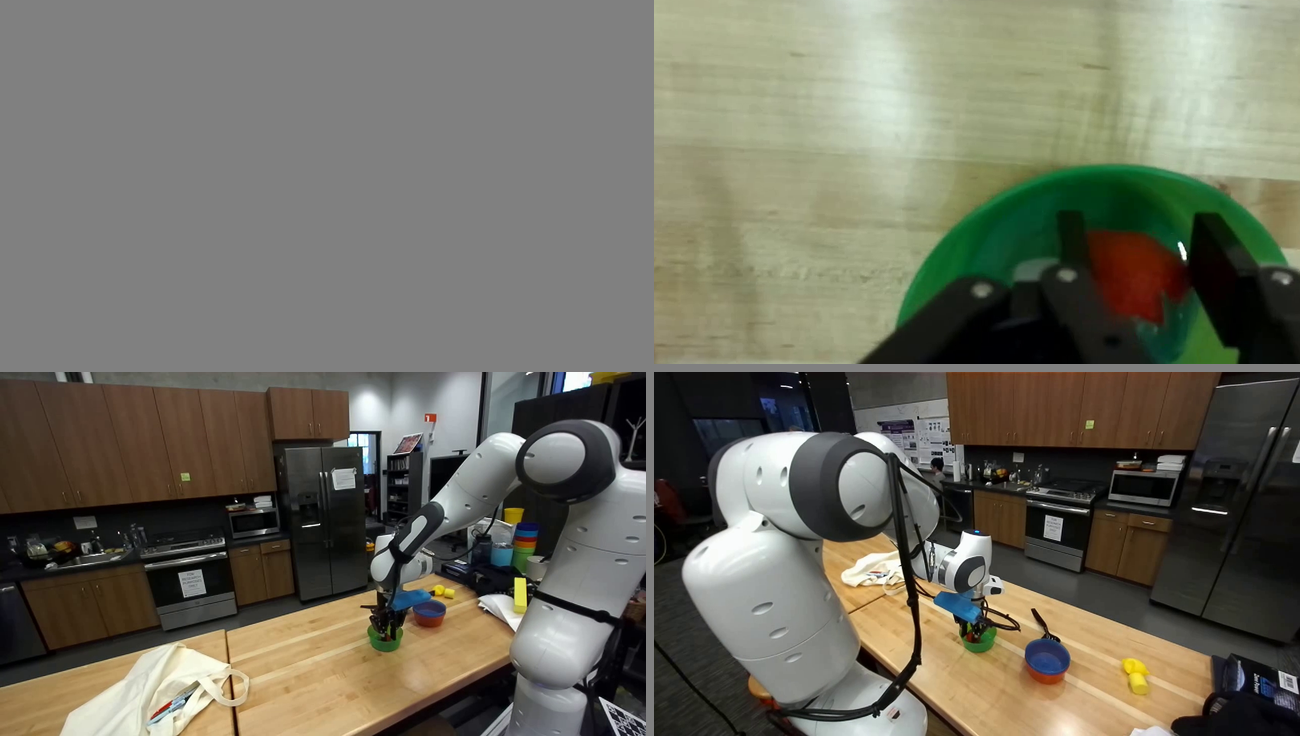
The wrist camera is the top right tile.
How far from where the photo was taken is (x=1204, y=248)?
153 millimetres

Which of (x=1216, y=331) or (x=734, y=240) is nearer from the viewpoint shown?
(x=1216, y=331)

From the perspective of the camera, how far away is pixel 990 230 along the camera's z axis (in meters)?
0.20

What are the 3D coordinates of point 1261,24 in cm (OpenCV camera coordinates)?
(9.4, -5.2, 17.7)

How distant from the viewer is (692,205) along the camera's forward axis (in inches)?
7.88

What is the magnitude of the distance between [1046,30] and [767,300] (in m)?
0.14

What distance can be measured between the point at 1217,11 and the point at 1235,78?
23 millimetres

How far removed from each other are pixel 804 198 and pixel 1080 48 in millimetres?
105

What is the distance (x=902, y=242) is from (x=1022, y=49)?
0.258ft

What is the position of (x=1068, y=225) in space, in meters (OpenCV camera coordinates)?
(0.025, 0.012, 0.150)

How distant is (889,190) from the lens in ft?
0.65

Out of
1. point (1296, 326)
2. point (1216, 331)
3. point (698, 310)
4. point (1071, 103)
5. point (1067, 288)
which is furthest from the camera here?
point (698, 310)

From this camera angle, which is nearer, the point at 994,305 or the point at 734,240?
the point at 994,305

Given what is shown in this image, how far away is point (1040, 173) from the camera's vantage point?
0.19m

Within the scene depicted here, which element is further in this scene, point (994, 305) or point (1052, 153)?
point (1052, 153)

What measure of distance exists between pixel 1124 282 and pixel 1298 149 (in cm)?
8.8

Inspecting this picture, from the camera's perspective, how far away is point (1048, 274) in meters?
0.12

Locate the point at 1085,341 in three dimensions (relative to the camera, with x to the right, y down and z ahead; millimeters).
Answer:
(18, 27, 92)

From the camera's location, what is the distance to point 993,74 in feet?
0.61

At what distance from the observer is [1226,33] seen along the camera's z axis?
7.03 inches

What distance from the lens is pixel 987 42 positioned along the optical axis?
18.2cm

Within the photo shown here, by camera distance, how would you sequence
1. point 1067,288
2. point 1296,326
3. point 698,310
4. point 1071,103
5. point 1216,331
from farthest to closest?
point 698,310 → point 1071,103 → point 1216,331 → point 1067,288 → point 1296,326

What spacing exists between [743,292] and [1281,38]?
0.20 metres
